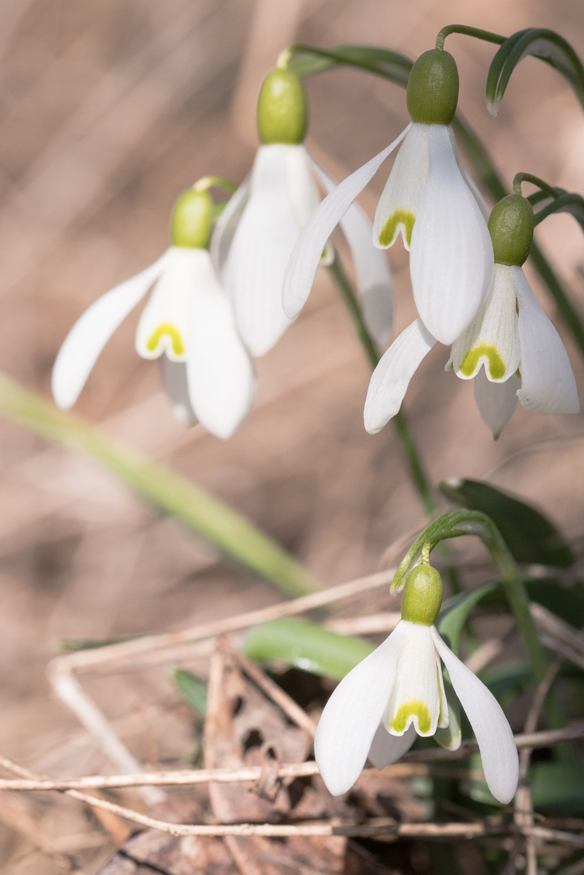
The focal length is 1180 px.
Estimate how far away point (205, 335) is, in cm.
14.8
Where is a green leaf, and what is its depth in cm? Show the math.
Location: (307, 646)
Opposite edges: (245, 638), (367, 655)
Apparent span = √((367 - 245)² + (655 - 638)²) = 123 px
Physical span ≈ 1.6 cm
Distance = focal length · physical span / apparent span = 1180 · 1.6 / 123 = 15.3 cm
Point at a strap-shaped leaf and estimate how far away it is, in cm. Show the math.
Location: (352, 58)
Opposite edges: (294, 57), (412, 65)
Apparent span = √((412 - 294)² + (65 - 57)²) = 118 px
Physical span ≈ 1.5 cm
Distance = focal length · physical span / apparent span = 1180 · 1.5 / 118 = 15.0 cm
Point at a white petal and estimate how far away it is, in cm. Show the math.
Location: (448, 247)
Opposite edges: (441, 124), (452, 341)
Apparent span = √((452 - 441)² + (341 - 124)²) = 217 px
Physical span ≈ 2.2 cm
Distance = focal length · physical span / apparent span = 1180 · 2.2 / 217 = 12.0 cm
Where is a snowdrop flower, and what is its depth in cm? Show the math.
Location: (417, 211)
Opposite edges: (425, 327), (435, 49)
Apparent span = √((435 - 425)² + (327 - 49)²) = 278 px
Physical span ≈ 2.9 cm
Distance = focal length · physical span / apparent span = 1180 · 2.9 / 278 = 12.3 cm
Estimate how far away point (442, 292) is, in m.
0.115
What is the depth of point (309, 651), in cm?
15.1
